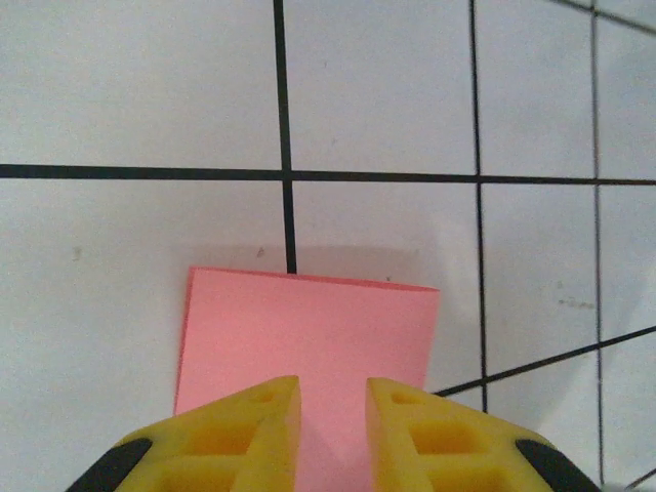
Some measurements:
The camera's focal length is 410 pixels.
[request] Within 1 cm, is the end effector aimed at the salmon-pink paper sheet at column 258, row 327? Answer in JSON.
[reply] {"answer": false}
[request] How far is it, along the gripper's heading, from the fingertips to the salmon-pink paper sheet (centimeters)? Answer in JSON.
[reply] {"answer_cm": 4.7}
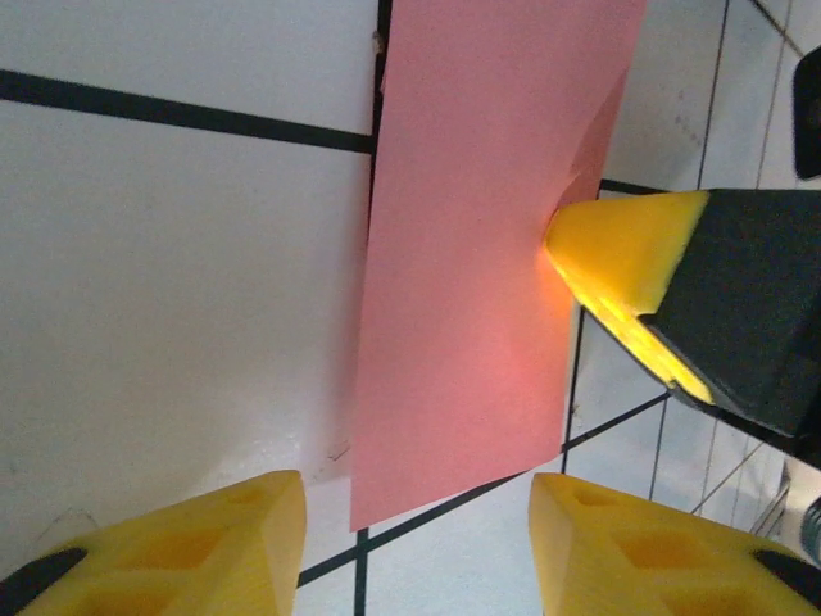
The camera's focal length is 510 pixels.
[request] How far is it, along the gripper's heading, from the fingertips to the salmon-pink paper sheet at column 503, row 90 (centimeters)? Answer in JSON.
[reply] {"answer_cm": 7.9}
